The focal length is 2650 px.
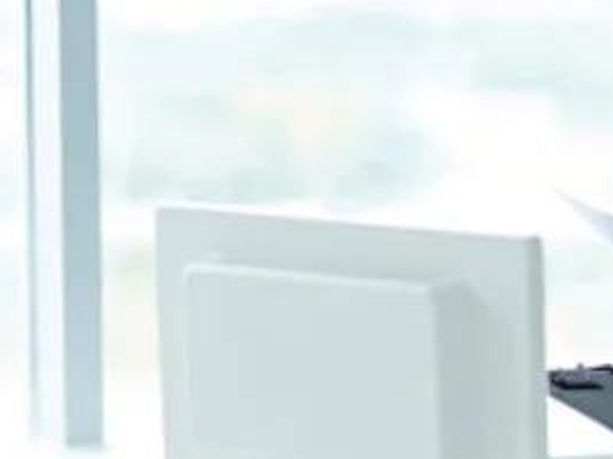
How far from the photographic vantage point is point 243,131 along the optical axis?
4.41m

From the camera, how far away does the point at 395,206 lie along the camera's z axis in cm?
451

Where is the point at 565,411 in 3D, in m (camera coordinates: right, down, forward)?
(0.46, 0.32, 4.70)

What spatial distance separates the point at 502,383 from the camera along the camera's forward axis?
6.73 feet

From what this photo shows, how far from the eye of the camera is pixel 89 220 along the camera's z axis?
166 inches

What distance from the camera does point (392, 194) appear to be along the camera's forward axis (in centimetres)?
451

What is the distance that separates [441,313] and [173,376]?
329 mm

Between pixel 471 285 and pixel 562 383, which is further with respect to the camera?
pixel 562 383

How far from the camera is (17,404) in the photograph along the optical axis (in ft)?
14.5

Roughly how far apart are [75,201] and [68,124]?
0.12 meters

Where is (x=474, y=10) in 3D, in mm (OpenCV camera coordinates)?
(287, -375, 4528)

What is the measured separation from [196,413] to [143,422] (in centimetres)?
222

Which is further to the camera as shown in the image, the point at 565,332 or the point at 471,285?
the point at 565,332

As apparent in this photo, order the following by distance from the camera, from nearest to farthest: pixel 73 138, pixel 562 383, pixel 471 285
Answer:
pixel 471 285 < pixel 562 383 < pixel 73 138

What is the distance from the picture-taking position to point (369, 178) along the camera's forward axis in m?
4.50

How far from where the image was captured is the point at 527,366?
6.66ft

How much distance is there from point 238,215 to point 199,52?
220 centimetres

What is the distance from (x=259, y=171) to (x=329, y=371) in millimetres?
2326

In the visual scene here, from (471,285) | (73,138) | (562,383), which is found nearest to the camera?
(471,285)

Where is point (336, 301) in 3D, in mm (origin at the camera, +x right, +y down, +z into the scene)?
(24, 57, 2106)

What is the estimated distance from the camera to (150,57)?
4.35 meters

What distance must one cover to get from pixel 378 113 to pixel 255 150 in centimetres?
23
